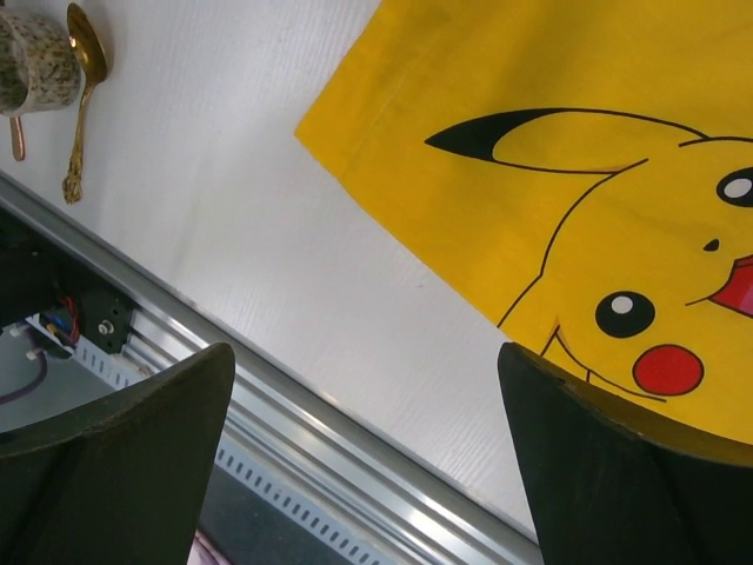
(1) Is the claw left of the gold spoon at 85,41?
(a) No
(b) Yes
Solution: a
(2) which way should the gripper go, right or left, to give the speckled cup at 40,71 more room?
(a) right
(b) left
Solution: a
